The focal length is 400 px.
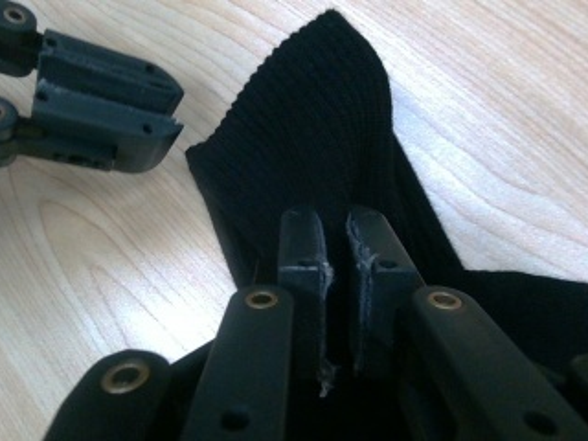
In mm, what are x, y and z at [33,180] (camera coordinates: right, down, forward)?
(-112, -17, 170)

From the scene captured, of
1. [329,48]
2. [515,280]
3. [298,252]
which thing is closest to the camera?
[298,252]

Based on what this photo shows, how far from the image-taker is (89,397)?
0.05 m

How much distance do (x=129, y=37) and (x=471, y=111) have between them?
0.15 m

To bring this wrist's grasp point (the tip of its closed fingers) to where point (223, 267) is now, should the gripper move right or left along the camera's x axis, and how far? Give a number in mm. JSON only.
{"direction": "left", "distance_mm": 34}

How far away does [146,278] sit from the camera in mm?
150

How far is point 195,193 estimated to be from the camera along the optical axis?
0.511 feet

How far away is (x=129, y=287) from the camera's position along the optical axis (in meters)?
0.15

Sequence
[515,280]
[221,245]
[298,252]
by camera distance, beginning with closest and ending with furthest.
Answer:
[298,252] < [515,280] < [221,245]

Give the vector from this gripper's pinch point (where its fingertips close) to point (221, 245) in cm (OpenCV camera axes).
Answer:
(-3.4, 0.3, 3.4)

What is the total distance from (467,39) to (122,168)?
0.14m

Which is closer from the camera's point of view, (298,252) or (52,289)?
(298,252)

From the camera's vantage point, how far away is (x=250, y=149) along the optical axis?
4.36 inches

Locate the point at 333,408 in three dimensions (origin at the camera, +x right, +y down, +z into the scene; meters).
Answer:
(0.009, 0.042, 0.089)

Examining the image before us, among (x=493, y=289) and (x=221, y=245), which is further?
(x=221, y=245)

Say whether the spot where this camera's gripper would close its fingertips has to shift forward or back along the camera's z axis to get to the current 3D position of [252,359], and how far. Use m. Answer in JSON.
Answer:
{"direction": "back", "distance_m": 0.056}

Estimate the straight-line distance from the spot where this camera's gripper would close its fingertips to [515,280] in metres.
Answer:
0.06

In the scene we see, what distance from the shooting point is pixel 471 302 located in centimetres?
6.9

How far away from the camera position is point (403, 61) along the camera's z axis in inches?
6.14

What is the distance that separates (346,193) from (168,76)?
7.4 centimetres

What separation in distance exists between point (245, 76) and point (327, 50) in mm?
71

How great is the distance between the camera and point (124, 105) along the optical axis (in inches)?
4.86

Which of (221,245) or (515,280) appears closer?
(515,280)

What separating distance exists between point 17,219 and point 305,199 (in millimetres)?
137

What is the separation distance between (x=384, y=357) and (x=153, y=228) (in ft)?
0.35

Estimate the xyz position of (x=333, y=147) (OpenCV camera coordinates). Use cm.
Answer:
(1.0, -1.8, 10.0)

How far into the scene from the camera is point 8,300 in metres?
0.16
